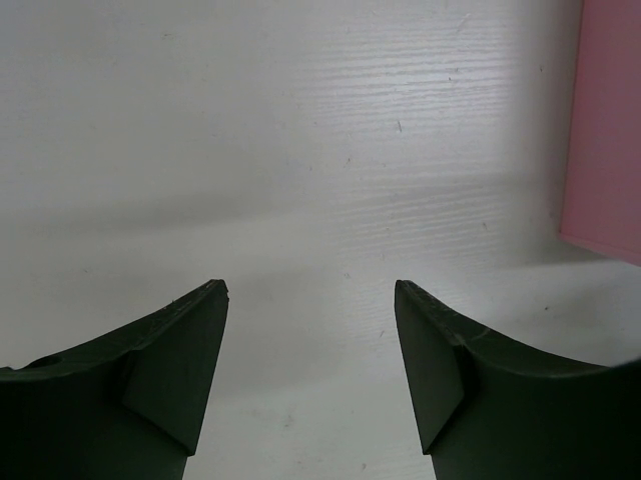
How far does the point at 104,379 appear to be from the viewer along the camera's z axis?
68mm

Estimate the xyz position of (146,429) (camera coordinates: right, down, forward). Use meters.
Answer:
(-0.038, 0.039, 0.083)

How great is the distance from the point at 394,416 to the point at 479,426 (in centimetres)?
21.3

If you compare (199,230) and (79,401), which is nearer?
(79,401)

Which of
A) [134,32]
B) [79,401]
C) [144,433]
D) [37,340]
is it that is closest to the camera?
[79,401]

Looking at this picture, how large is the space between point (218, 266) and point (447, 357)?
0.17 m

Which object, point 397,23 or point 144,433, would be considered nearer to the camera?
point 144,433

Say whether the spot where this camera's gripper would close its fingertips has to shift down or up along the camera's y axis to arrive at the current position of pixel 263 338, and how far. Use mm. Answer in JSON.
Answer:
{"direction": "down", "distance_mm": 42}

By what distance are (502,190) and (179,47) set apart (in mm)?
199

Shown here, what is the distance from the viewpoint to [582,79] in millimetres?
218

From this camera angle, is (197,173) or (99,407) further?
(197,173)

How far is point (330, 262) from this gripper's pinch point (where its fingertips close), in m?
0.09

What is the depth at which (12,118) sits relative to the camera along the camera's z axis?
8.04 inches

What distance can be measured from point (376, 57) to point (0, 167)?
21.2 cm

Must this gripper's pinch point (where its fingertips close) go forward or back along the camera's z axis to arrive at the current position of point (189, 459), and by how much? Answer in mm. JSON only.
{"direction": "back", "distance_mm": 40}

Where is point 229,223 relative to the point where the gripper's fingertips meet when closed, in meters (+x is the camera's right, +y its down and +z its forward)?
(-0.048, -0.029, 0.076)

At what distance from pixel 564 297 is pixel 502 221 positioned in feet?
0.23

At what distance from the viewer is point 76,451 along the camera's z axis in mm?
63

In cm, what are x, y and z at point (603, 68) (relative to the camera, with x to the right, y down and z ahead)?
(14.7, -9.3, 20.3)

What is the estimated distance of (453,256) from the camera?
24.2 centimetres

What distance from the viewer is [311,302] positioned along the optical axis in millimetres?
241

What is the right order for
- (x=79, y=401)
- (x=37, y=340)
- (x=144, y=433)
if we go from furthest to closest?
(x=37, y=340) → (x=144, y=433) → (x=79, y=401)

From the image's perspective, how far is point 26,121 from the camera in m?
0.20

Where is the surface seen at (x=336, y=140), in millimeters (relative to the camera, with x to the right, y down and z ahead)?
(7, -59, 220)

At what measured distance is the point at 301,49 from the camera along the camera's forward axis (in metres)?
0.21

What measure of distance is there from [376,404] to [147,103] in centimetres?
23.0

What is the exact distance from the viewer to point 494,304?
25.1cm
